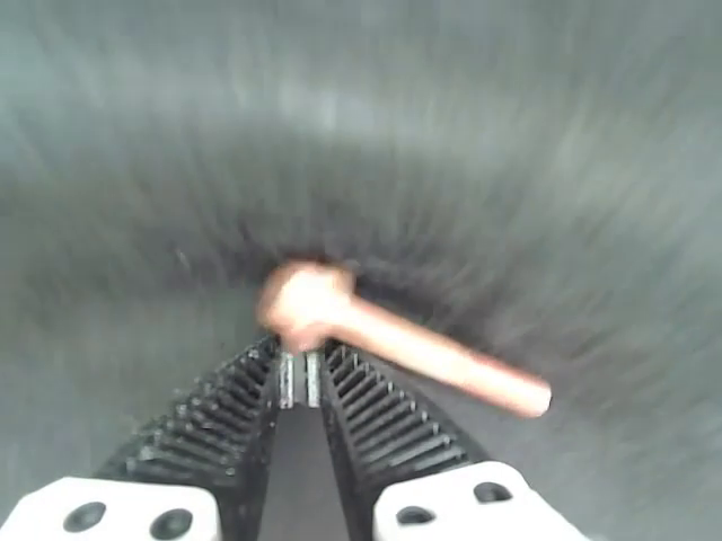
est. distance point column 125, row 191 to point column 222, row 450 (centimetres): 6.2
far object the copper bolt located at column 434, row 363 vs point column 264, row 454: copper bolt located at column 434, row 363
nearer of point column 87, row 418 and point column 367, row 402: point column 367, row 402
